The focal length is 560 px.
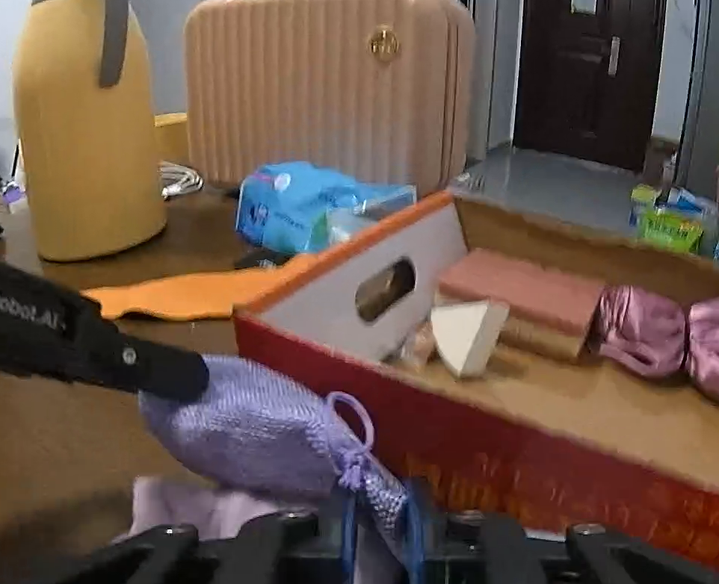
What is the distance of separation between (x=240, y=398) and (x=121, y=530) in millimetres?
98

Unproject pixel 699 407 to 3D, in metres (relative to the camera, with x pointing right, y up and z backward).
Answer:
(0.204, -0.064, -0.284)

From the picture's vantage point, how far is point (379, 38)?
0.47 metres

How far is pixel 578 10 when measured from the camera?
3866 mm

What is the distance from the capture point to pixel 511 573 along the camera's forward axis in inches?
2.83

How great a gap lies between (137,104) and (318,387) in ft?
1.21

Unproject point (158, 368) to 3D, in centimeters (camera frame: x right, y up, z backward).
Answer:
(-6.6, -2.4, -17.2)

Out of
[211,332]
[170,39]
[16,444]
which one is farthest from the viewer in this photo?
[170,39]

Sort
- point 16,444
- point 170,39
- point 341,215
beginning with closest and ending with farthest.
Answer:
point 16,444, point 341,215, point 170,39

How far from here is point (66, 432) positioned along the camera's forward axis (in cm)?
26.5

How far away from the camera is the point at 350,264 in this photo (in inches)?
11.91

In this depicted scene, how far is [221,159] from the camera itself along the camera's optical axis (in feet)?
2.02

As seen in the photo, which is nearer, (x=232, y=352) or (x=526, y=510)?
(x=526, y=510)

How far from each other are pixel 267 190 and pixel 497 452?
34.9cm

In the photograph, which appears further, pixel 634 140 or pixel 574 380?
pixel 634 140

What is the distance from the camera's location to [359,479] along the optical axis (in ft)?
0.44

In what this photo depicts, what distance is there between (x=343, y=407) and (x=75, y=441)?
0.507 ft

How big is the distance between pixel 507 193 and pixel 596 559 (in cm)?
346.5

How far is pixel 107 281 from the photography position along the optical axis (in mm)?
439

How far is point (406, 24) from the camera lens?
45.7cm

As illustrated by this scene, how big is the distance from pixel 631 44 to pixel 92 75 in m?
4.49

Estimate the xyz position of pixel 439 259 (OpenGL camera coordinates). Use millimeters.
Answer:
(54, 23, -379)
